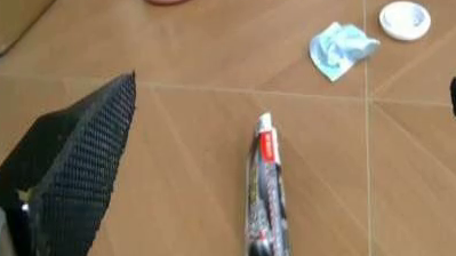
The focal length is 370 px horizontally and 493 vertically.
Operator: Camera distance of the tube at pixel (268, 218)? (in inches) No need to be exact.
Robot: Around 18 inches
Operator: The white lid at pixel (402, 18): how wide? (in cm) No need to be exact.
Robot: Around 10 centimetres
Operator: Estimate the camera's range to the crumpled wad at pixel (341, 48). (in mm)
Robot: Around 687 millimetres
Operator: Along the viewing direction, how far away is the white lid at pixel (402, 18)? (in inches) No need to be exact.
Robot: Around 29 inches
